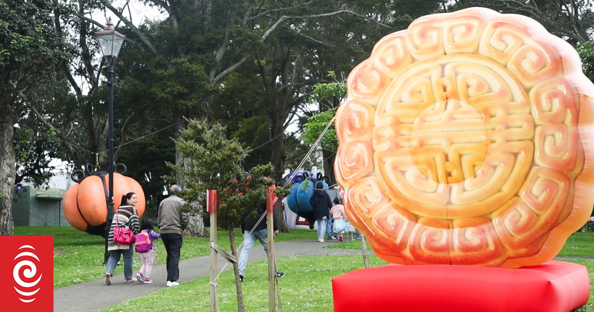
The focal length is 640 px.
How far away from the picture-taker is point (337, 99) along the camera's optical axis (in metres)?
24.1

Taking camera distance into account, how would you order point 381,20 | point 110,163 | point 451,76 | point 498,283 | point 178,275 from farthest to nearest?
1. point 381,20
2. point 110,163
3. point 178,275
4. point 451,76
5. point 498,283

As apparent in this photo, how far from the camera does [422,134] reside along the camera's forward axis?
7.63 meters

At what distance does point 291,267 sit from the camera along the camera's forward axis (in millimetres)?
14523

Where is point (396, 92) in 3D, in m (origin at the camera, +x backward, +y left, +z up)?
(-7.93, -1.23, 0.79)

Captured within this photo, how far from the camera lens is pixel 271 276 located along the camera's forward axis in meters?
8.33

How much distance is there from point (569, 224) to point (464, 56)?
227cm

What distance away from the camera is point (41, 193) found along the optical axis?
155ft

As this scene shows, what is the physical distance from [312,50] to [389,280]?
2496cm

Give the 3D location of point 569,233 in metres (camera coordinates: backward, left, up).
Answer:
(-6.96, -2.95, -0.84)

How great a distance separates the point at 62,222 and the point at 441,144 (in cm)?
4652

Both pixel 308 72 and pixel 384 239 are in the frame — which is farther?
pixel 308 72

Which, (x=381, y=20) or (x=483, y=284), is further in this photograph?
(x=381, y=20)

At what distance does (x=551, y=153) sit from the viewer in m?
6.89

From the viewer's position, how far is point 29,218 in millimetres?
45719

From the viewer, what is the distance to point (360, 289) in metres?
6.97

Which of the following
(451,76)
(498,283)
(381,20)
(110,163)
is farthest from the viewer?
(381,20)

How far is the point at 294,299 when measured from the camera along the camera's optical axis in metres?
9.82

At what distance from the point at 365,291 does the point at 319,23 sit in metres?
26.2

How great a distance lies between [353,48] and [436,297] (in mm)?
22185

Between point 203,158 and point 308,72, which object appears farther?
point 308,72

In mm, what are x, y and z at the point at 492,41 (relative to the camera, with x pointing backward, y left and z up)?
(-7516, -2297, 1339)

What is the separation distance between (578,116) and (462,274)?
6.86 feet
